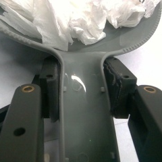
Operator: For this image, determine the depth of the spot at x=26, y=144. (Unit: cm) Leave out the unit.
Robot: 4.5
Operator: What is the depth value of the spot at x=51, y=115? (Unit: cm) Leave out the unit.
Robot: 8.0
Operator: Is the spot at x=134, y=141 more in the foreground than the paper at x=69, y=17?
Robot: yes
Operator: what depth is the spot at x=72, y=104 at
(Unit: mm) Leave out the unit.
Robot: 82
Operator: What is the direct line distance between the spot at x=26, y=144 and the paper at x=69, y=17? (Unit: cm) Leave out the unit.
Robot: 9.3
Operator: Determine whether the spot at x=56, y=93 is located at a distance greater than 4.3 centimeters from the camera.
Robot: yes
